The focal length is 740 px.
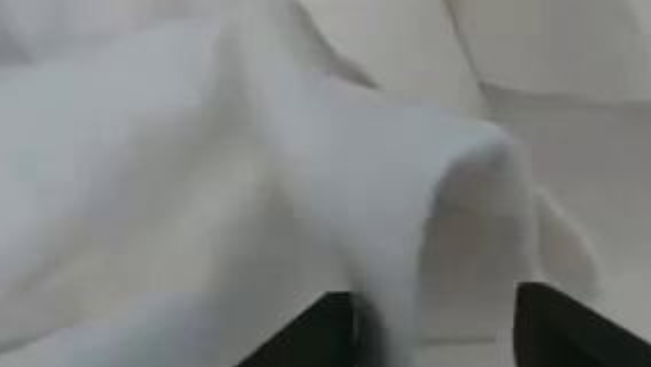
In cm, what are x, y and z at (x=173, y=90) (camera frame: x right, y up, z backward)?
(-2.8, 1.8, -14.3)

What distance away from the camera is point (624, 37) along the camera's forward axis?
0.142 m

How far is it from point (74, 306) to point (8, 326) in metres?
0.014

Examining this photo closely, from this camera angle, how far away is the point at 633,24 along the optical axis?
0.140 m

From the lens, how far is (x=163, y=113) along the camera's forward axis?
5.60 inches

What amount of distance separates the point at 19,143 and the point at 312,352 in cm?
8.9

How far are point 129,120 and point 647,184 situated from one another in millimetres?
106

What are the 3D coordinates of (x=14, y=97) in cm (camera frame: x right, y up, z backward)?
(-6.0, 1.7, -14.7)

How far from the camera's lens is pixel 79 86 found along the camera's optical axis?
0.479 feet

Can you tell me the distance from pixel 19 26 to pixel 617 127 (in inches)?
5.24

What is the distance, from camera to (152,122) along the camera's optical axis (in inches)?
5.61

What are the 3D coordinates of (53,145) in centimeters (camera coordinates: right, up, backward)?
(-5.1, 0.7, -14.4)

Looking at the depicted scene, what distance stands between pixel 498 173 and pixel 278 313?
1.96 inches

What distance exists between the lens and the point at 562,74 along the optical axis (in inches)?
5.87

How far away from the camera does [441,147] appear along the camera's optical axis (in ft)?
0.338

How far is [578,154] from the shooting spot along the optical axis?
0.510ft

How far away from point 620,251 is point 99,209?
107mm

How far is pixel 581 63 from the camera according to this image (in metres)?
0.147
